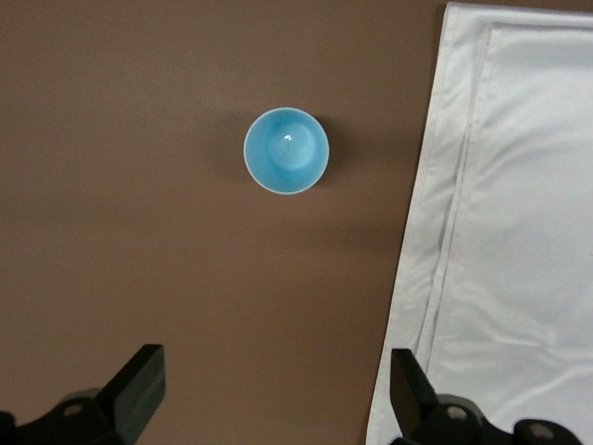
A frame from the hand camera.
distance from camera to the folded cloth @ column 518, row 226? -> 43.2 cm
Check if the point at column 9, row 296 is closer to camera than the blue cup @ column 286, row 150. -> no
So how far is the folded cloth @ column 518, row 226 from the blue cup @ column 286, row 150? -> 27.7 cm
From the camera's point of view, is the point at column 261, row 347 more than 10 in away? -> yes
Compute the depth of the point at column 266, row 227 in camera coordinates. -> 44.9 cm
